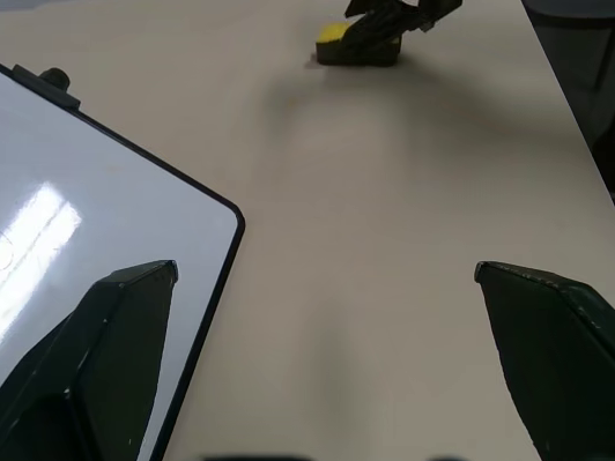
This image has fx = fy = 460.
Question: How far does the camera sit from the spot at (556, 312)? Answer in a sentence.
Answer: Its depth is about 0.075 meters.

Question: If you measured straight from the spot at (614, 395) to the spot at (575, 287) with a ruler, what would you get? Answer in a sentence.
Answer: I get 0.018 meters.

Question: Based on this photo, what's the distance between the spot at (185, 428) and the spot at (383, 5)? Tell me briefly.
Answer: 0.319 meters or so.

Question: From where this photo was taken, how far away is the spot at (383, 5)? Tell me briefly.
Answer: 0.347 meters from the camera.

